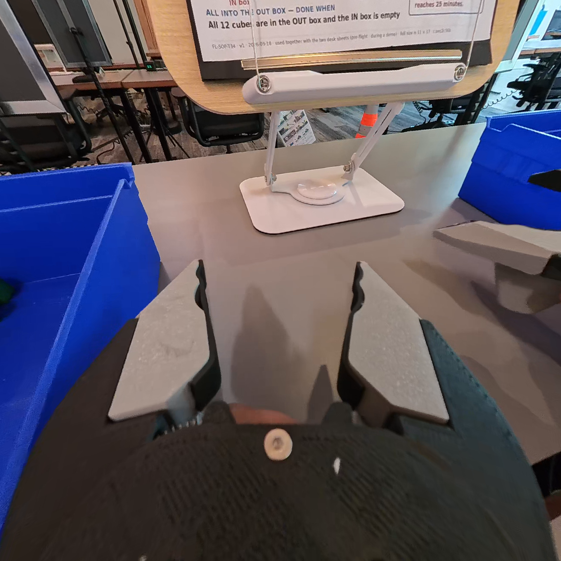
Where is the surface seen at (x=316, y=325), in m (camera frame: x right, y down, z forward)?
(0.032, 0.040, 0.212)

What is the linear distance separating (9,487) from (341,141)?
64.2cm

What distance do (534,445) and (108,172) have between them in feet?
1.225

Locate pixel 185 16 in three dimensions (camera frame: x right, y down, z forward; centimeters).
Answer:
(-7.3, -20.2, 18.0)

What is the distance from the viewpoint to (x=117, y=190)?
0.172 m

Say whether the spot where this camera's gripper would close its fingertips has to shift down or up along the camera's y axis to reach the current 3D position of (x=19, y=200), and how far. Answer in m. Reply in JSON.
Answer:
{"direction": "up", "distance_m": 0.054}

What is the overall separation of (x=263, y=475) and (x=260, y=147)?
3.088m

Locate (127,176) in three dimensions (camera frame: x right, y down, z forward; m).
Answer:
(-0.137, -0.093, 0.211)

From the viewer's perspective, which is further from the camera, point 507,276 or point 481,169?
point 481,169

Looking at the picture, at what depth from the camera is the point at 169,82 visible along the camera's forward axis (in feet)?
5.222

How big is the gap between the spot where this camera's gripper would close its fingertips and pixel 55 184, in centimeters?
21.0

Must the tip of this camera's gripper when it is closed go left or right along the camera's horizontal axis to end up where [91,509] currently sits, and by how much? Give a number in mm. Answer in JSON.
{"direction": "left", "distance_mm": 33}

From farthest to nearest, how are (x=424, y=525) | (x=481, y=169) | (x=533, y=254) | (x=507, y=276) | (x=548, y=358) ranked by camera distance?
(x=481, y=169) > (x=548, y=358) > (x=507, y=276) > (x=533, y=254) > (x=424, y=525)

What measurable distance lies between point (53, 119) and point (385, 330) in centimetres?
200.9

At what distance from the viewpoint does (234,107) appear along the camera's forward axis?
211mm

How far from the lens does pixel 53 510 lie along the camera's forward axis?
4.4cm

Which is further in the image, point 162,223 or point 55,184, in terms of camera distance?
point 162,223

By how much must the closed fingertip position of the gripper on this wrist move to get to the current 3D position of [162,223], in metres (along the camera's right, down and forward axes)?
(-0.163, -0.065, 0.174)

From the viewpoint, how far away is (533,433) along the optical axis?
153mm

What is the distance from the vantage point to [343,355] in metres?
0.074

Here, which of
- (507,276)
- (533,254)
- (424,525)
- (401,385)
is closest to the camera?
(424,525)

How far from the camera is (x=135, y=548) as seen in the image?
0.037 m

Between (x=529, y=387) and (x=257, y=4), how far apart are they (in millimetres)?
358

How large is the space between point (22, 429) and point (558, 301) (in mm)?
257

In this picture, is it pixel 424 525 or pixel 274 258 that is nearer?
pixel 424 525

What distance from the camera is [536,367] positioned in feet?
0.598

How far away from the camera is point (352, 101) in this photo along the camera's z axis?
0.230m
